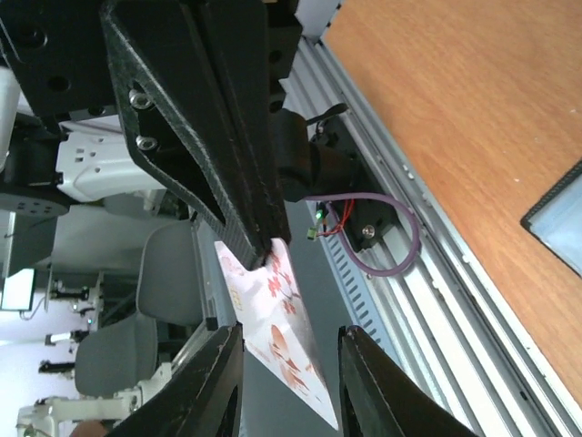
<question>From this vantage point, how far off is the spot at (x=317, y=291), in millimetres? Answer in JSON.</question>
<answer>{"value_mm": 490}</answer>
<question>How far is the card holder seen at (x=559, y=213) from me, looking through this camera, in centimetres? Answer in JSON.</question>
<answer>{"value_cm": 25.1}</answer>
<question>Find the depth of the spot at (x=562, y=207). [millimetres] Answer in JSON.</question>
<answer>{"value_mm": 250}</answer>
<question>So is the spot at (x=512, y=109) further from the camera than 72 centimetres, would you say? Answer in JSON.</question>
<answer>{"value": false}</answer>
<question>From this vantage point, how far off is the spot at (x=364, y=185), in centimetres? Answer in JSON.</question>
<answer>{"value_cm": 42.5}</answer>
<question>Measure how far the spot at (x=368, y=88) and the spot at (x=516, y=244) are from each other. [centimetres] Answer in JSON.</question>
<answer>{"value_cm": 26.2}</answer>
